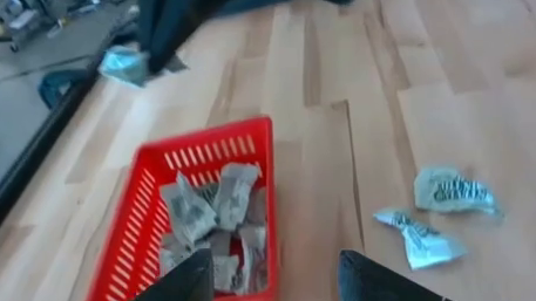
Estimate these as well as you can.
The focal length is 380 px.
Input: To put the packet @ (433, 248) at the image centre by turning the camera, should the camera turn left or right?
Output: Right.
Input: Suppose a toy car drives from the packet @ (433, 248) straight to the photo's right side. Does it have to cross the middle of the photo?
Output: No.
